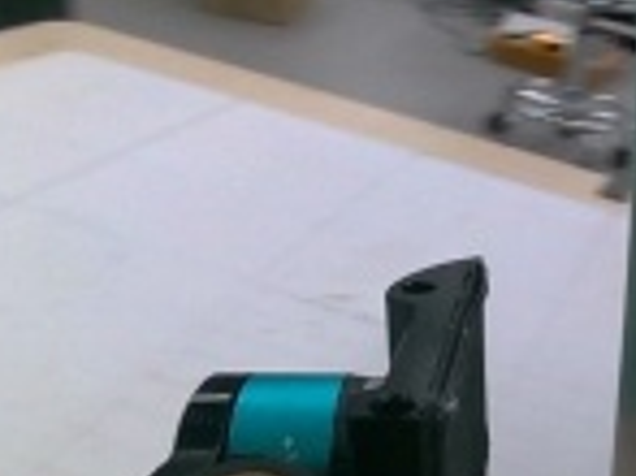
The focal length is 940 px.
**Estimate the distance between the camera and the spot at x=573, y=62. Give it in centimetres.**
Close to 243.5 cm.

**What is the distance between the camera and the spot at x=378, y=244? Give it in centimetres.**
47.4 cm.

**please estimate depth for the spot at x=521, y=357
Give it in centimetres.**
Maybe 39.5 cm.

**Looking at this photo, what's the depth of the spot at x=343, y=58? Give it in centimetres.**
Depth: 266.7 cm.

